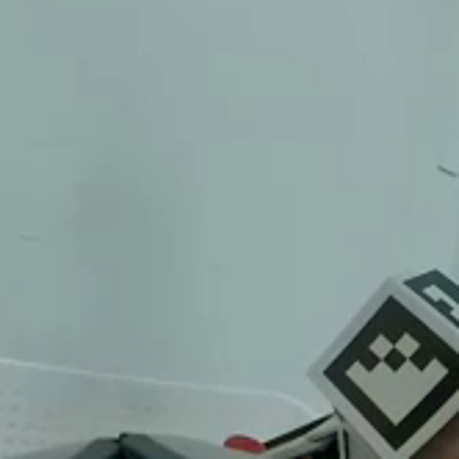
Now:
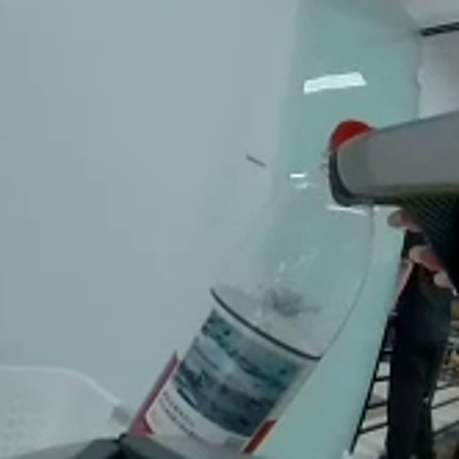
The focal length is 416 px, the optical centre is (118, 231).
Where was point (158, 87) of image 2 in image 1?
[343, 99]
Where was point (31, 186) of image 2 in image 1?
[221, 206]
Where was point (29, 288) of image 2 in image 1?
[217, 308]
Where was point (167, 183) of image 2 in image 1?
[356, 200]
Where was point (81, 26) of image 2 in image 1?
[261, 43]
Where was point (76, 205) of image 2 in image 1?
[264, 225]
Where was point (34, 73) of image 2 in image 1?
[219, 94]
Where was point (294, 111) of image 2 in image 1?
out of view
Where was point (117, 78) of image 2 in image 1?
[301, 94]
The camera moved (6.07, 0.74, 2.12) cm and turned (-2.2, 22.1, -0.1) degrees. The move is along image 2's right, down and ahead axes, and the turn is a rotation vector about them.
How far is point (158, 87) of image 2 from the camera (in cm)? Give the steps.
Match in image 1: (343, 99)
Lens distortion: too large to triangulate
Depth by eye ≈ 101.4 cm
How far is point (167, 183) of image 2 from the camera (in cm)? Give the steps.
Match in image 1: (356, 200)
Lens distortion: too large to triangulate
Depth by eye ≈ 106.2 cm
